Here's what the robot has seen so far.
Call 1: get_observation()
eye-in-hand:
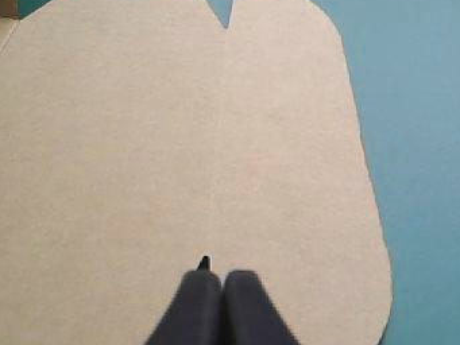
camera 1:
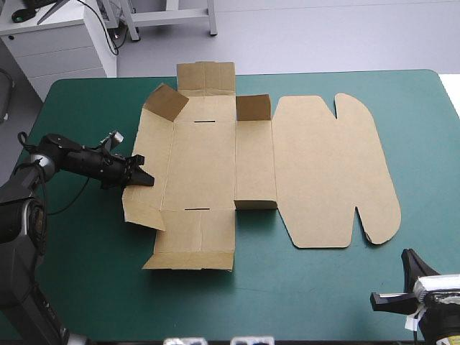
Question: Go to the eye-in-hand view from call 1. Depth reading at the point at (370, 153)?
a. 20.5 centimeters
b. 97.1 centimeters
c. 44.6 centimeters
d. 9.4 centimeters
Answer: c

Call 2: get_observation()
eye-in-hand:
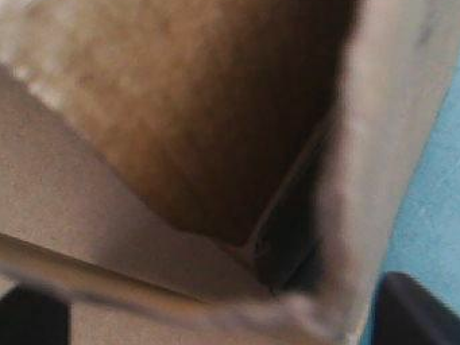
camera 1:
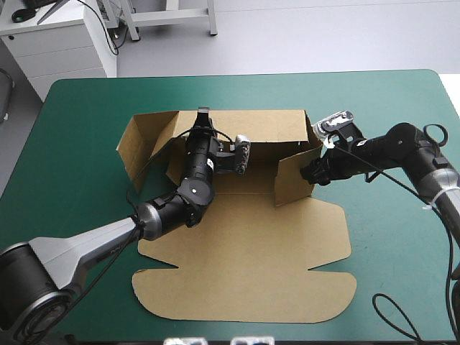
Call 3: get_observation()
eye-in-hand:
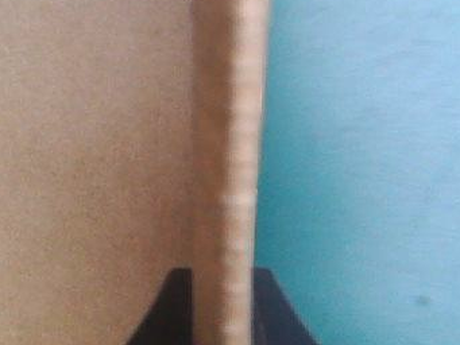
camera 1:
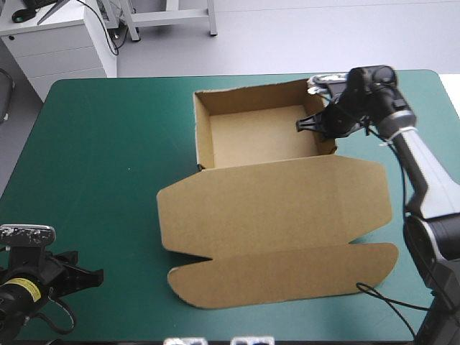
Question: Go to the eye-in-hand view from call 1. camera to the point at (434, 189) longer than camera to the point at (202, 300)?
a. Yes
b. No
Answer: a

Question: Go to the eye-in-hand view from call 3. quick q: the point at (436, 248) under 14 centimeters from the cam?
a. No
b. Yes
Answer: a

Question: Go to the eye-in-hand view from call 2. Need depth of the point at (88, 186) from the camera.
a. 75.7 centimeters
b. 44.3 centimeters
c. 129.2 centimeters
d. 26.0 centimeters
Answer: d

